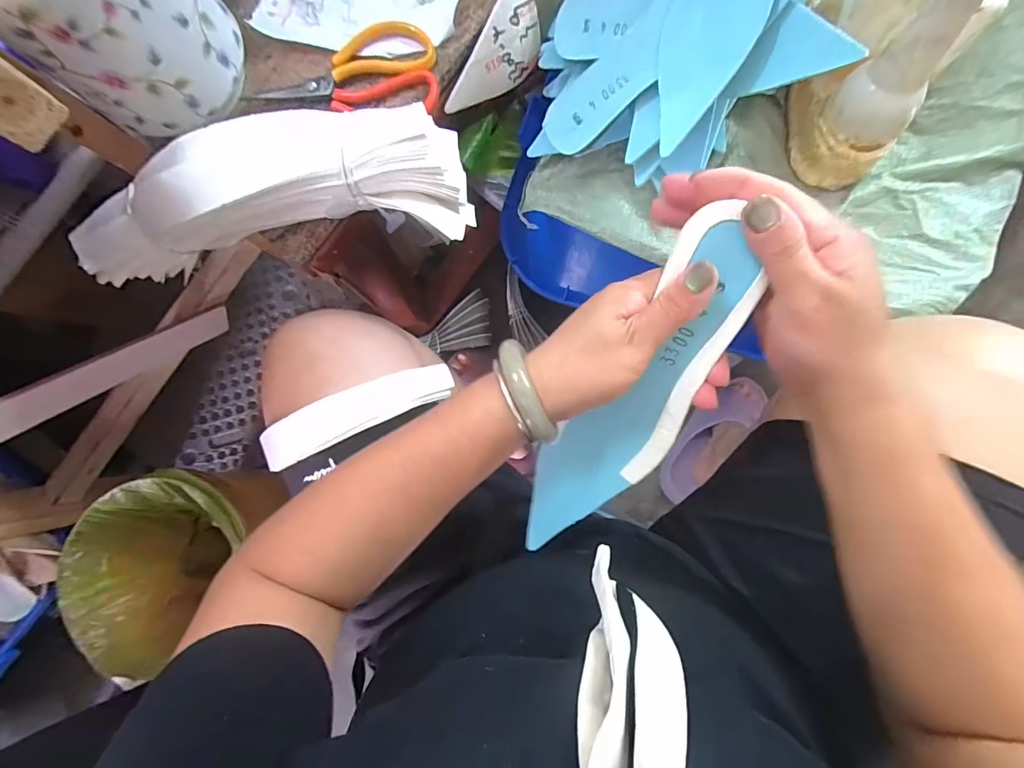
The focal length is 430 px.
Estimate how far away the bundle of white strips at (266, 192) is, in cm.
39.7
